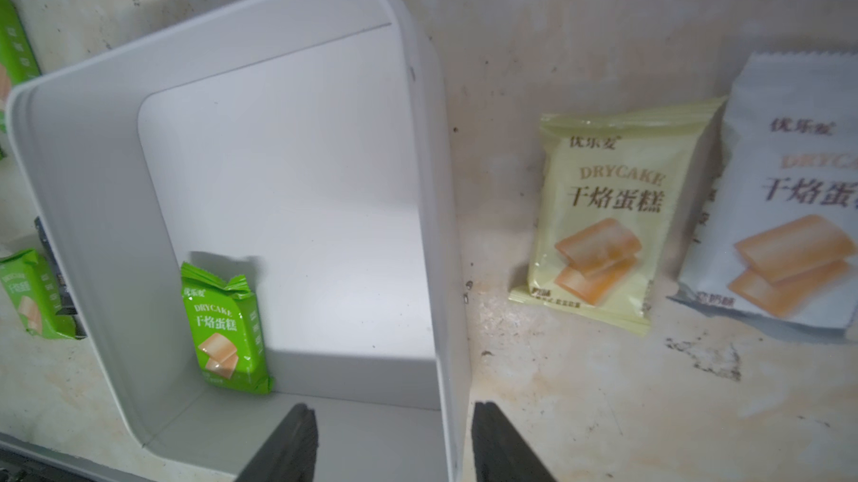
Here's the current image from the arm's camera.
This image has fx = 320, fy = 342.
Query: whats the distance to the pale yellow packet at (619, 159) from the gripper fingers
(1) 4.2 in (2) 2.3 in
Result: 1
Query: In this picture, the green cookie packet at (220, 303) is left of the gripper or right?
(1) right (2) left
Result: 2
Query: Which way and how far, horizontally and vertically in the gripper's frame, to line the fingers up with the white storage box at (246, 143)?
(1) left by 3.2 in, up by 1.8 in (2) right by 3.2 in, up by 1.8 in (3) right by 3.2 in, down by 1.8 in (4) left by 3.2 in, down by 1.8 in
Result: 1
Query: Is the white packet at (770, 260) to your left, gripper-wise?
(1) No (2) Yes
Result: 1
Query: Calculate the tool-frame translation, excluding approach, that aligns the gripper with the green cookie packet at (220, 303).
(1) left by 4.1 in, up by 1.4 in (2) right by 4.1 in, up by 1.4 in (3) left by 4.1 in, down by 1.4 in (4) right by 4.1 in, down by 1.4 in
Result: 3
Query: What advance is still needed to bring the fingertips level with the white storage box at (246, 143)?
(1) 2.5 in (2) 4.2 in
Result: 2
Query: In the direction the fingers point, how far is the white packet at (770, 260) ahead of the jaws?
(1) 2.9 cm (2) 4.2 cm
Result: 1
